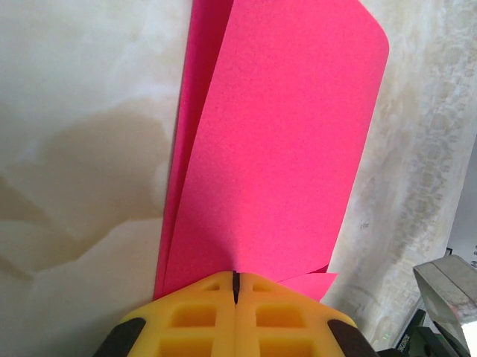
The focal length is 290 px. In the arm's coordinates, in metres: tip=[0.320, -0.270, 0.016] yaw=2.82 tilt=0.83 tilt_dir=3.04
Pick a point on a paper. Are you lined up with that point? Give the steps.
Paper: at (287, 113)
Going straight down, the gripper lands at: (229, 284)
Offset right in the picture ≈ 0.024 m
Offset up in the picture ≈ 0.053 m
Picture right, in the arm's axes = (cos(yaw), sin(yaw)) = (cos(2.82), sin(2.82)) = (-0.949, 0.316)
Picture up, in the arm's axes = (-sin(yaw), cos(yaw)) = (-0.316, -0.949)
Move = offset right × picture right + offset up × picture up = 0.024 × (-0.949, 0.316) + 0.053 × (-0.316, -0.949) = (-0.040, -0.043) m
Goal = tip + move = (0.320, -0.270) + (-0.040, -0.043) = (0.280, -0.313) m
Distance to move = √((-0.040)² + (-0.043)²) = 0.059 m
Lined up (within 0.02 m)? 0.059 ≥ 0.02, so no
